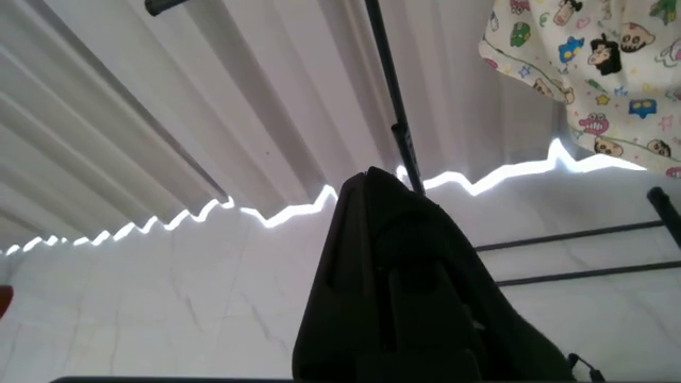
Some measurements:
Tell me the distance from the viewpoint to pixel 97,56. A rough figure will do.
103 centimeters.
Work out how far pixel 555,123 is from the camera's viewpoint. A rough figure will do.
125 centimeters.
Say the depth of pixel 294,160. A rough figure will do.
141 centimeters.
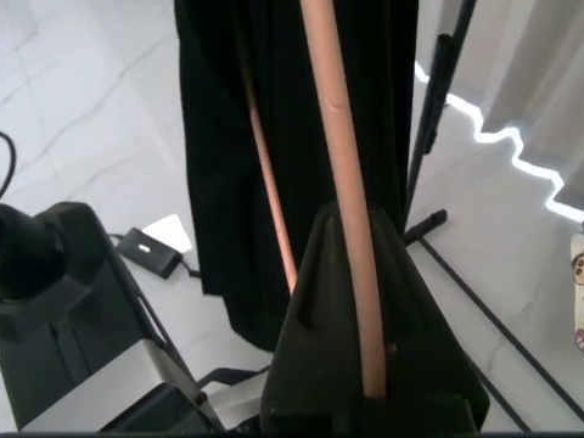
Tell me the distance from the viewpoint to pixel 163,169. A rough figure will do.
142 centimeters.
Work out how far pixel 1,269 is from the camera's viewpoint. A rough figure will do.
39 centimeters.
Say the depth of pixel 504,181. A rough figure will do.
123 centimeters.
